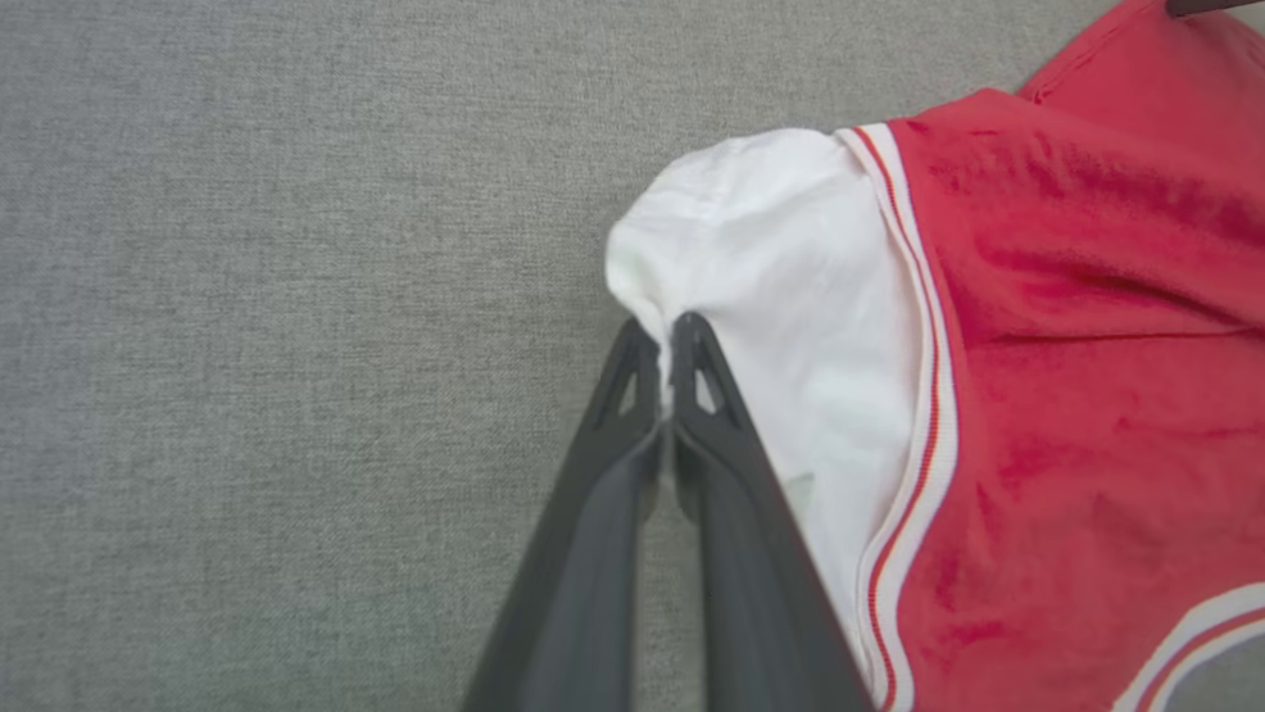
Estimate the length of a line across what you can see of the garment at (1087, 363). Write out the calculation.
Real size ≈ 20.3 cm
Edges: (972, 96), (1214, 655)
Size in pixels = √((1214 - 972)² + (655 - 96)²) = 609 px
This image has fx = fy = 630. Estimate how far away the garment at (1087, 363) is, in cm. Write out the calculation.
Distance = focal length · real size / size in pixels = 630 · 20.3 / 609 = 21.0 cm
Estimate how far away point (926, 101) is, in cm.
22.7
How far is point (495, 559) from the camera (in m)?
0.15
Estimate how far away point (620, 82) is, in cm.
20.1
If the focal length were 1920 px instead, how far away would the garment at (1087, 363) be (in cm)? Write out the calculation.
Distance = focal length · real size / size in pixels = 1920 · 20.3 / 609 = 64.0 cm
